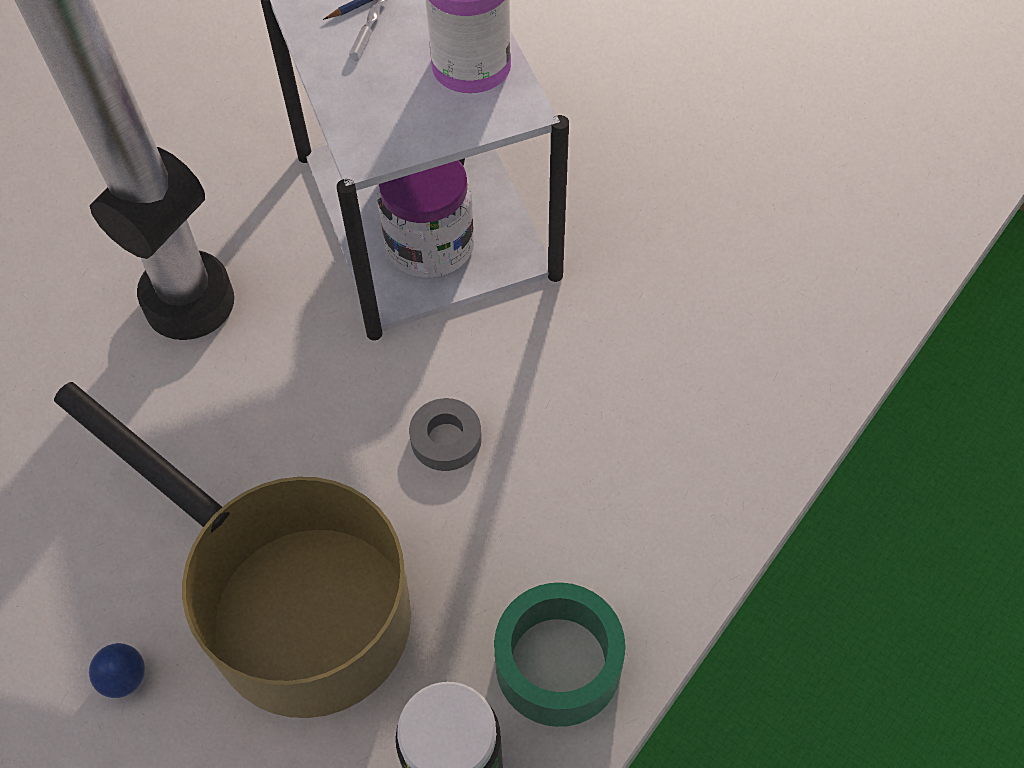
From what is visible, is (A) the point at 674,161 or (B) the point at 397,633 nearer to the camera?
(B) the point at 397,633

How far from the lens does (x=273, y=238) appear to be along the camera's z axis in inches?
48.73

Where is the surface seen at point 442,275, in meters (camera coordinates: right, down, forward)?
(-0.067, -0.105, 1.201)

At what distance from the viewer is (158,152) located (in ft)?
3.35

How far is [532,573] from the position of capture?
1.05 metres

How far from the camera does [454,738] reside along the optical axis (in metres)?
0.84

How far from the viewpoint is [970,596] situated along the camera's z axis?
68.90 inches

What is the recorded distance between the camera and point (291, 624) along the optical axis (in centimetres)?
102.7

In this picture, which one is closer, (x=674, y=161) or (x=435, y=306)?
(x=435, y=306)

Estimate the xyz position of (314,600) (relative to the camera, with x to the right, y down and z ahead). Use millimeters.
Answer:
(-165, 181, 1037)

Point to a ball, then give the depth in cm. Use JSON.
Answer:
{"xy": [116, 670], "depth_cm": 97.1}

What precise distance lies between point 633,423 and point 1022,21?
68.3 centimetres

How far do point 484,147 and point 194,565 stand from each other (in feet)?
1.33

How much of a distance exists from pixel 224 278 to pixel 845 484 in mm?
1048

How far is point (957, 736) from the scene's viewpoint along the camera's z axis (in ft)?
5.41

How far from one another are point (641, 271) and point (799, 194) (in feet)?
0.62

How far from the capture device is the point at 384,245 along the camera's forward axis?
122.0 cm
